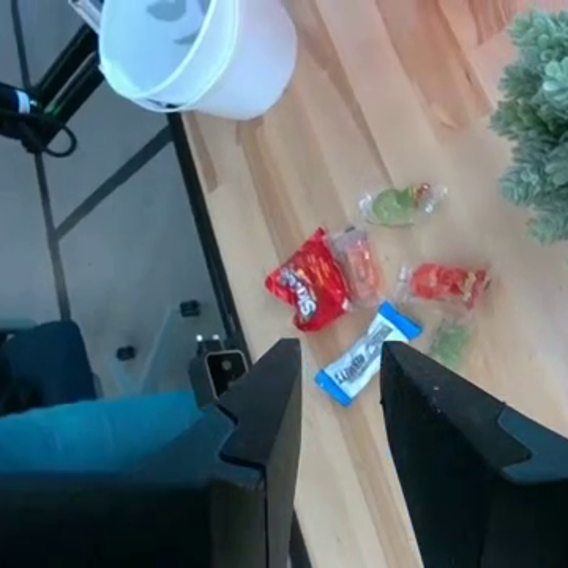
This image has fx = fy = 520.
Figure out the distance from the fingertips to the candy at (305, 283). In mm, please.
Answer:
Approximately 311 millimeters.
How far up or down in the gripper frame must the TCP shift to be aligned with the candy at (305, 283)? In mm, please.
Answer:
Down: 93 millimeters.
